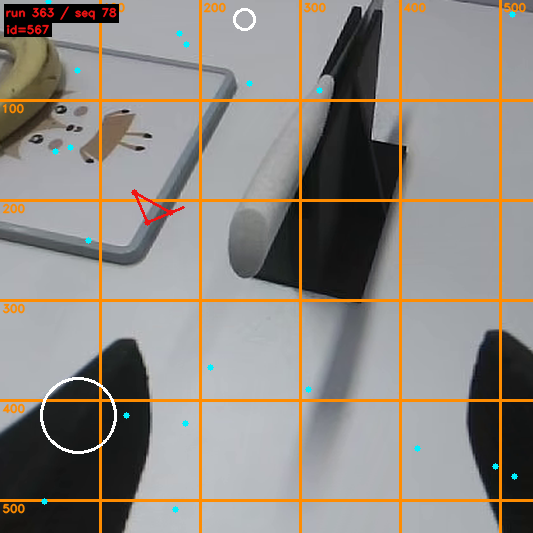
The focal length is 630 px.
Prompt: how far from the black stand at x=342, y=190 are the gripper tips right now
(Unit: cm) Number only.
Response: 31.6

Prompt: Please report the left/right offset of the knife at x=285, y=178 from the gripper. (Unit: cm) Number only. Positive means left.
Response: 1.0

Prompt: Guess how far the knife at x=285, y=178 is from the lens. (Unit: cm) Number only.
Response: 29.1

